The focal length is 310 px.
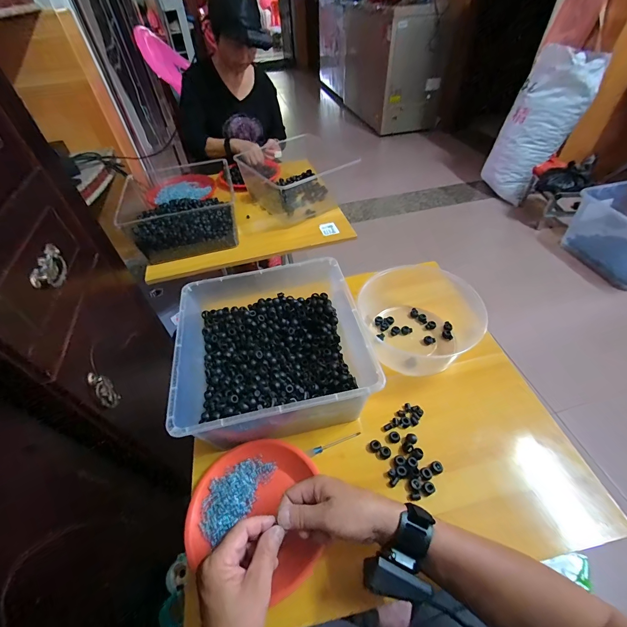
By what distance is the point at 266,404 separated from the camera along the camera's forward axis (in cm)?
50.4

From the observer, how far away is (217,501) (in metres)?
0.457

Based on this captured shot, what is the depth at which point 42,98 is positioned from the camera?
1.049 metres

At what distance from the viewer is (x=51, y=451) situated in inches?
18.75

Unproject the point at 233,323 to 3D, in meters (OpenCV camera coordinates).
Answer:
(-0.159, 0.020, 0.624)

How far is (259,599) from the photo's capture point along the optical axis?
30.9 cm

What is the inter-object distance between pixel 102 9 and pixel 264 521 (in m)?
2.348

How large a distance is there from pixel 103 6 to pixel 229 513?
2.271 meters

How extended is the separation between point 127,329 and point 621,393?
5.816ft

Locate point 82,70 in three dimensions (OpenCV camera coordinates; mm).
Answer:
(-775, -814, 1048)

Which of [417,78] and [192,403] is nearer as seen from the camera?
[192,403]

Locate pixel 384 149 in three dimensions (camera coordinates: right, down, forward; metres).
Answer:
(0.550, -1.272, 2.426)

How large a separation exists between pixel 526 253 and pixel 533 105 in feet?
2.178

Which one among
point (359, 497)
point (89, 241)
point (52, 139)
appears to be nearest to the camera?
point (359, 497)

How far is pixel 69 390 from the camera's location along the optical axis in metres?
0.472

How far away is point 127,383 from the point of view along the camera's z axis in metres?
0.627

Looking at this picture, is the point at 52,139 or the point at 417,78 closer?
the point at 52,139

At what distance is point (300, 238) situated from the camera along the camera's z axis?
915mm

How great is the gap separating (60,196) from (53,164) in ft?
0.170

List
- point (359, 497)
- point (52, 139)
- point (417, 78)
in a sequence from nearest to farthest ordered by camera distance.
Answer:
1. point (359, 497)
2. point (52, 139)
3. point (417, 78)

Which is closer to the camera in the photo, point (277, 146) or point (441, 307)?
point (441, 307)

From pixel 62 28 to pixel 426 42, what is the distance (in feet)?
6.137

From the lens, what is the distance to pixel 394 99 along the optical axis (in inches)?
84.93
